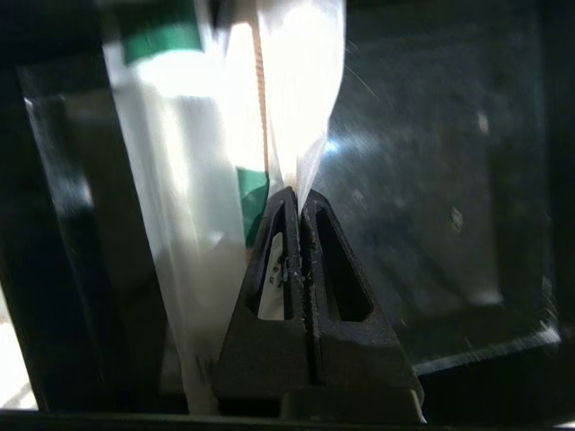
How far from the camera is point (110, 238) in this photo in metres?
0.144

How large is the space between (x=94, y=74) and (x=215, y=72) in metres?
0.044

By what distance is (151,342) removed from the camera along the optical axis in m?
0.150

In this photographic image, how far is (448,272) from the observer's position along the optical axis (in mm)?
165

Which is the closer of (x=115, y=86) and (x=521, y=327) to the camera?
(x=115, y=86)

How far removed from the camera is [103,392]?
0.483ft

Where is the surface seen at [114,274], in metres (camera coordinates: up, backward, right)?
(-0.023, -0.146, -0.067)

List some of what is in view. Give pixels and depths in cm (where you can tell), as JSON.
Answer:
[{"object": "green label", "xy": [165, 38], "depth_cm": 12.9}, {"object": "clear plastic toiletry packet", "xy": [300, 90]}]

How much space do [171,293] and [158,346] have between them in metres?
0.026

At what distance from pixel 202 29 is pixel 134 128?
4.2 centimetres

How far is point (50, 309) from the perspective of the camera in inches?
4.95

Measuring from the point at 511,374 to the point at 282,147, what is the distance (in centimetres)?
13.5

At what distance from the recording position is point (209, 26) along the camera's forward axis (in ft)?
0.440

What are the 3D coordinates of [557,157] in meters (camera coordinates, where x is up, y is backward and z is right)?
(0.023, -0.160, 0.107)

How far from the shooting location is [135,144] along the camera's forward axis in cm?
13.8

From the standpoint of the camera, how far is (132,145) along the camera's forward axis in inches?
5.44

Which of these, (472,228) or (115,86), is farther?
(472,228)

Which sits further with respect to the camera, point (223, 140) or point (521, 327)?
point (521, 327)
